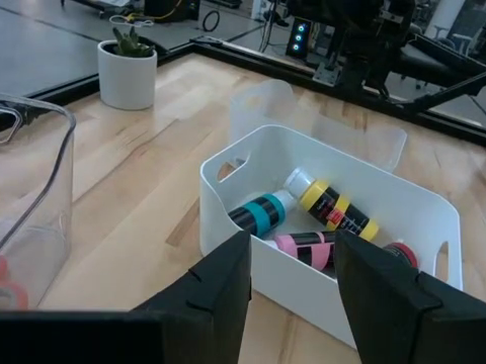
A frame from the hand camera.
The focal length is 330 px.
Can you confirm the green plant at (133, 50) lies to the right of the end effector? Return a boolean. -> false
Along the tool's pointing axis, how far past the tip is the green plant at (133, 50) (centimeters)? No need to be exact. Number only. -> 37
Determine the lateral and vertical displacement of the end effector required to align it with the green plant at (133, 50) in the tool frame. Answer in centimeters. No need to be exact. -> left: 19, up: 8
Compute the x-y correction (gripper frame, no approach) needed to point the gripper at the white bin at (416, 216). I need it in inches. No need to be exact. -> right: 5, down: 3
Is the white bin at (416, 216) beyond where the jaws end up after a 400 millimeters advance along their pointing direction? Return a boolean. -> false
